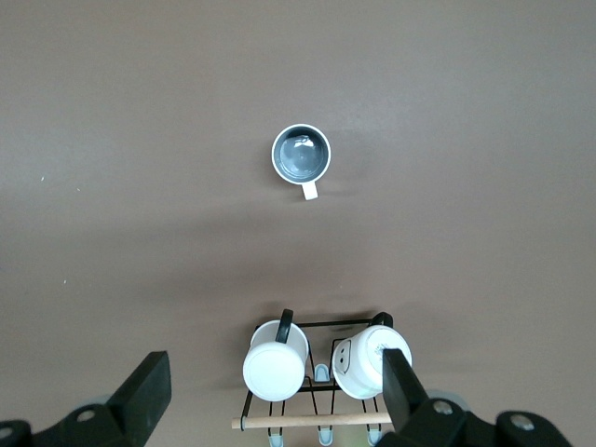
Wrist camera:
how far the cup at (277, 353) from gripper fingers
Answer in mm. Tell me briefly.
353 mm in a straight line.
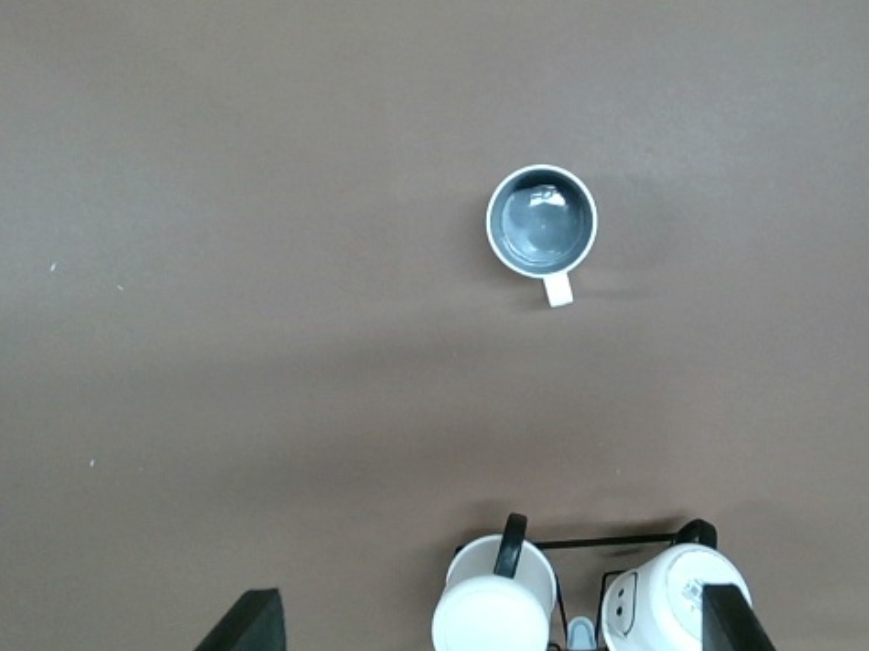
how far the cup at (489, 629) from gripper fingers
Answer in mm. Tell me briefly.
385 mm in a straight line.
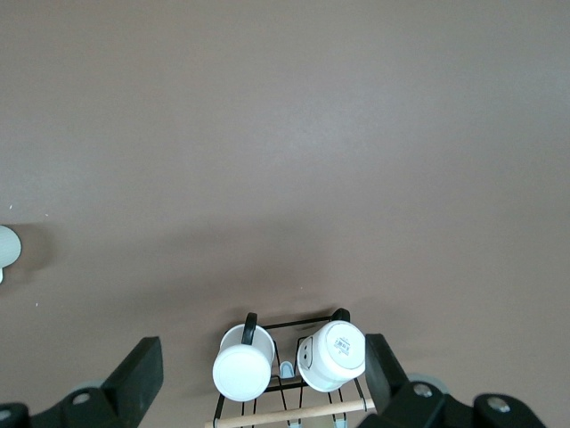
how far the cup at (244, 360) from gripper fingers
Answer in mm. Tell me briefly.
379 mm in a straight line.
